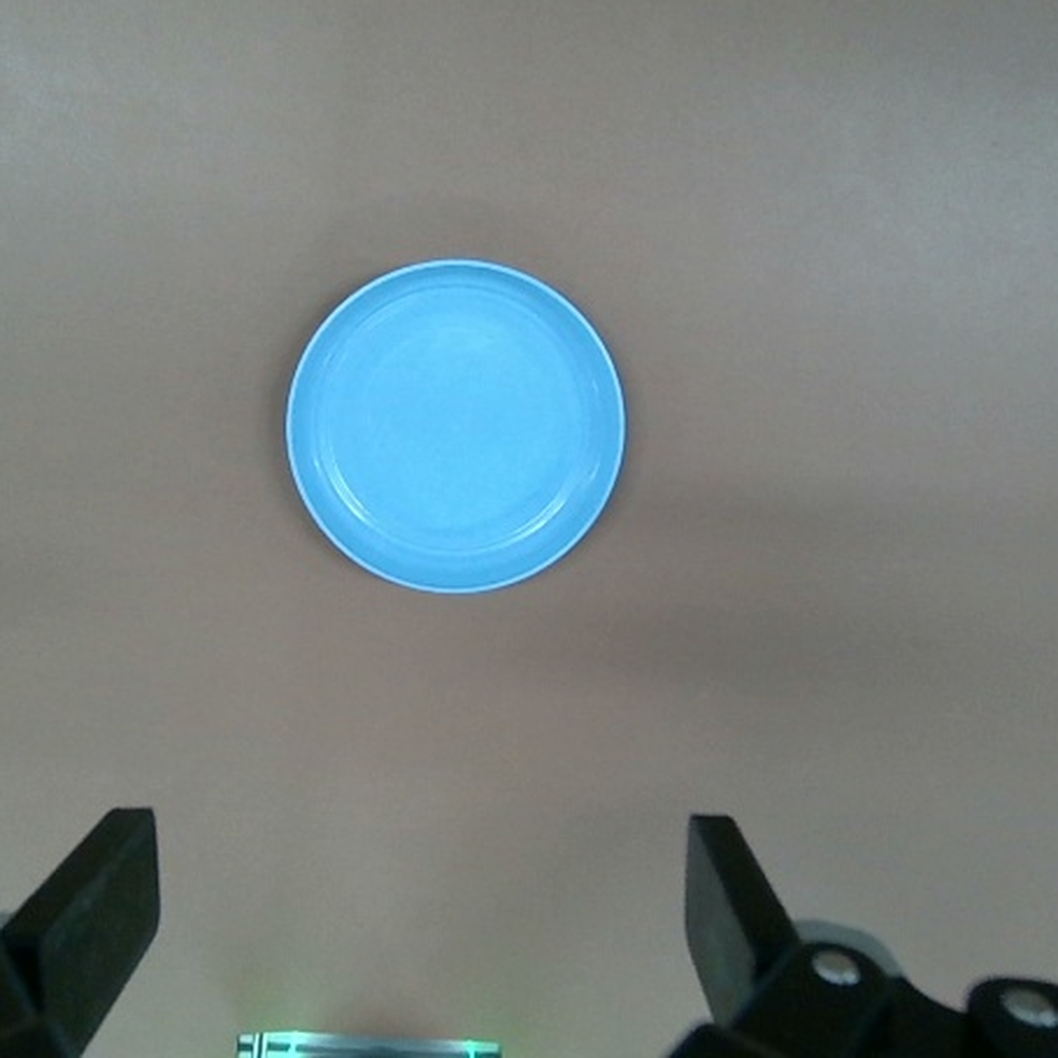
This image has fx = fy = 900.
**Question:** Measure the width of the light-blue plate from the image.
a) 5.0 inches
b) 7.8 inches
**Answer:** b

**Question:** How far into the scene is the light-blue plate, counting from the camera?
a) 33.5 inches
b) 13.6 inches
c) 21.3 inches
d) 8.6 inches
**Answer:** c

